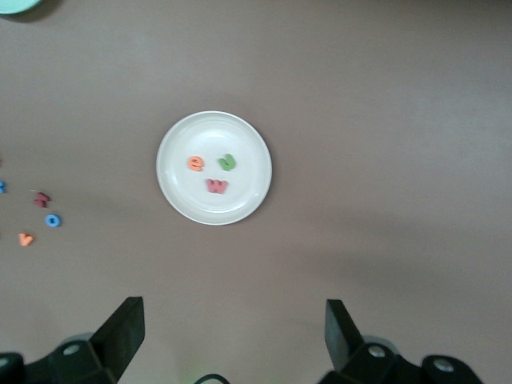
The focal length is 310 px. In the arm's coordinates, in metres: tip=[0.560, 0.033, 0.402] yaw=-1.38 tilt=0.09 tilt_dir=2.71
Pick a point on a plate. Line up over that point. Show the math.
Plate: pixel (214, 164)
Where the gripper would land: (260, 186)
Offset right in the picture ~ -0.083 m
Offset up in the picture ~ 0.037 m
Picture right, in the arm's axes = (cos(yaw), sin(yaw)) = (cos(-1.38), sin(-1.38)) = (0.190, -0.982)
Picture up, in the arm's axes = (-sin(yaw), cos(yaw)) = (0.982, 0.190)
Move = offset right * picture right + offset up * picture up = -0.083 * (0.190, -0.982) + 0.037 * (0.982, 0.190) = (0.021, 0.089) m
Goal = tip + move = (0.560, 0.033) + (0.021, 0.089) = (0.581, 0.122) m
Distance to move = sqrt(0.021**2 + 0.089**2) = 0.091 m
Lined up already (within 0.02 m)? 0.091 >= 0.02, so no
